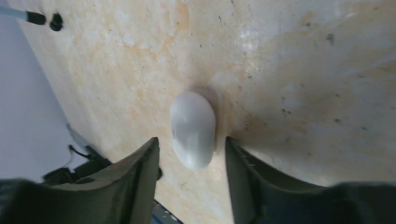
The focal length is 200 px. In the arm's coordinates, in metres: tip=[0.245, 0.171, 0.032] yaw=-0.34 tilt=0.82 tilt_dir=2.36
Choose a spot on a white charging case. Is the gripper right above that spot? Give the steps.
White charging case: at (192, 128)
Going straight down, the gripper lands at: (192, 141)
Gap right in the image ≈ 0.005 m
Gap up in the image ≈ 0.018 m
Image right, in the arm's axes = (cos(yaw), sin(yaw)) = (cos(-0.34), sin(-0.34)) = (0.943, -0.333)
Image up, in the arm's axes = (-sin(yaw), cos(yaw)) = (0.333, 0.943)
Move = gap right × image right + gap up × image up = 0.005 × (0.943, -0.333) + 0.018 × (0.333, 0.943) = (0.011, 0.015) m
Goal = tip + move = (0.245, 0.171) + (0.011, 0.015) = (0.256, 0.186) m
Distance to move = √(0.011² + 0.015²) = 0.019 m
Lined up (within 0.02 m)? 0.019 < 0.02, so yes
